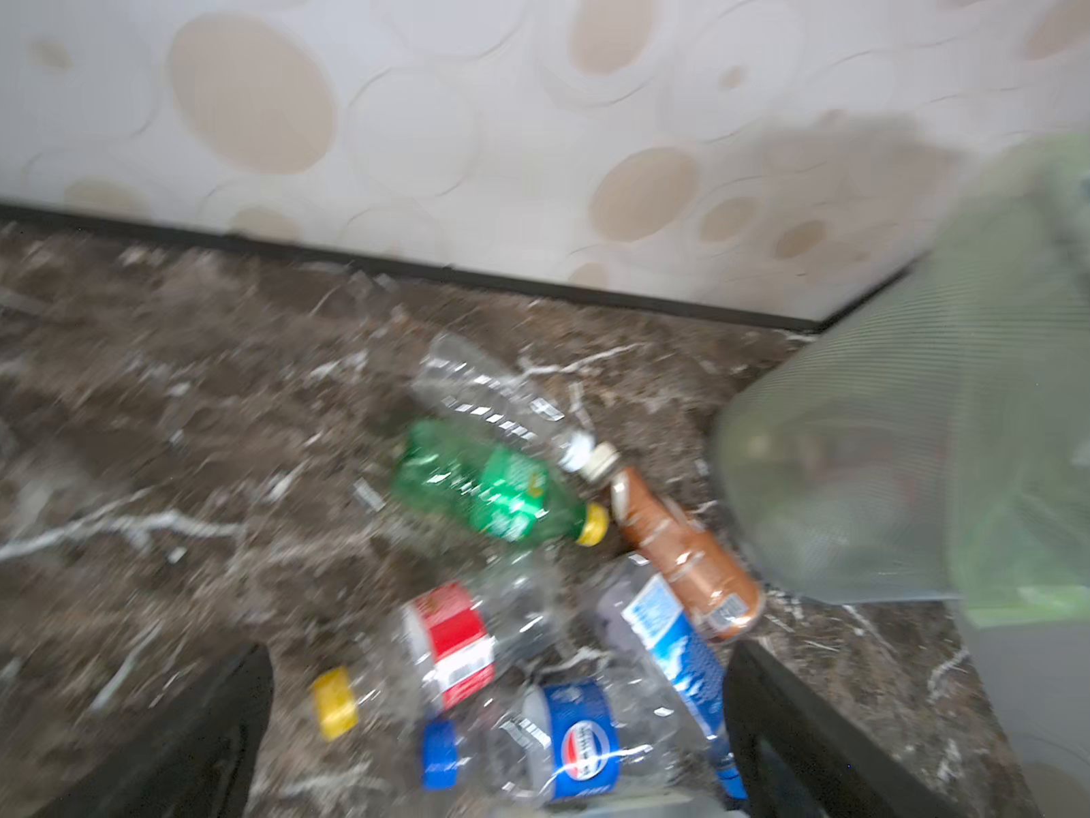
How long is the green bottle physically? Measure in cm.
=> 16.1 cm
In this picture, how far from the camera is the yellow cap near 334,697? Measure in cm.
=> 24.4 cm
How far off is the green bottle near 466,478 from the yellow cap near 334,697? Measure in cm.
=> 13.6 cm
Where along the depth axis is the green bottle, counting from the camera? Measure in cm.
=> 31.0 cm
